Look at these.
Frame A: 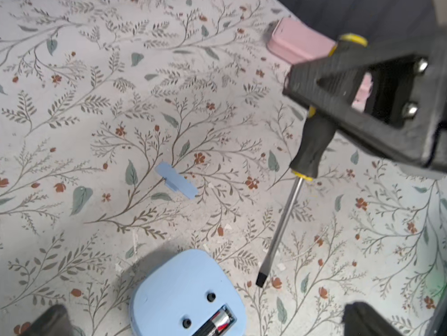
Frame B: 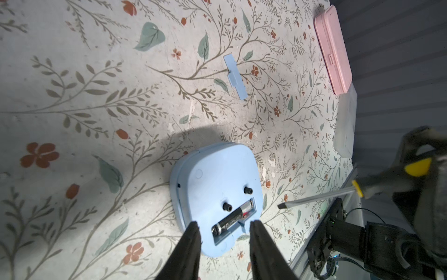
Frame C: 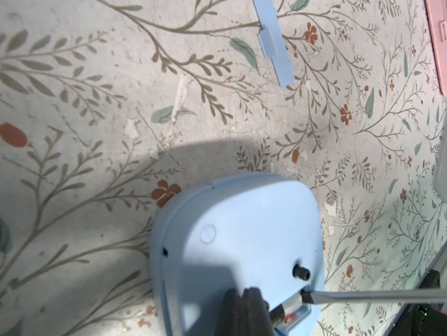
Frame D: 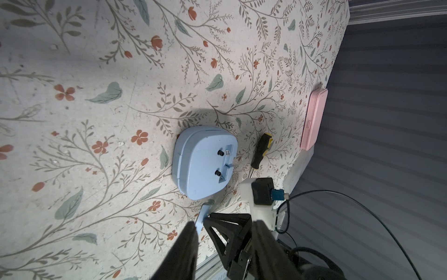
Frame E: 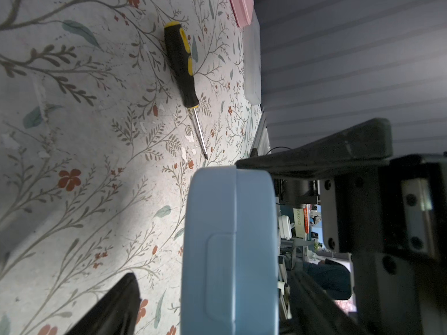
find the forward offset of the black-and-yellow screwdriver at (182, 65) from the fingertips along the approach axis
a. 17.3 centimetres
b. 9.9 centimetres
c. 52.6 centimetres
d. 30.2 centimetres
a
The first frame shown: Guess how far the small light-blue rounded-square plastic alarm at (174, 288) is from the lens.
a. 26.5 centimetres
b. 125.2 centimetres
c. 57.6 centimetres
a
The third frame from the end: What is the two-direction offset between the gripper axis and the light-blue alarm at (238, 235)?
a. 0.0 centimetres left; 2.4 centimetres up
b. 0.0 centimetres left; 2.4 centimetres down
a
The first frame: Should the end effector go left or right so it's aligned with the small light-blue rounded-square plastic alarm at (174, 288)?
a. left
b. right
a
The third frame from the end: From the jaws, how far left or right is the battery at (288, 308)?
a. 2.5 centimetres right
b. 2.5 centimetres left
a
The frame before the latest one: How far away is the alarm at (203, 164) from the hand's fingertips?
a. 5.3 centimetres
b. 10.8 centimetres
b
